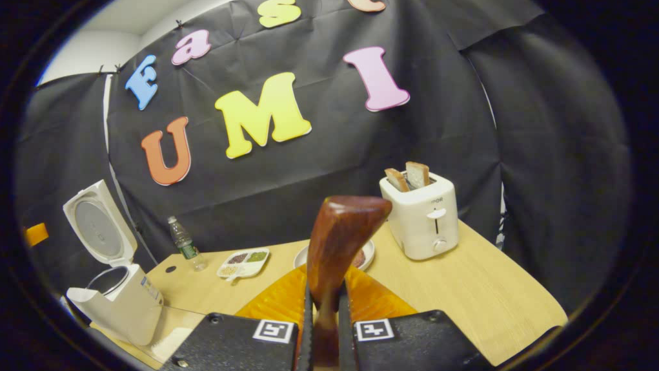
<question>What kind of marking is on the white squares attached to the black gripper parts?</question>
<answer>Black blocky marker patterns</answer>
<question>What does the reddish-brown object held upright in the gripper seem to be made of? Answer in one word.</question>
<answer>Wood</answer>
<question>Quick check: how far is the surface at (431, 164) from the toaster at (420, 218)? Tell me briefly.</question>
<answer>The distance from the surface at (431, 164) to the toaster at (420, 218) is 478 millimeters.</answer>
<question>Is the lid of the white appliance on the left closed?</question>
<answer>No, its lid is standing open.</answer>
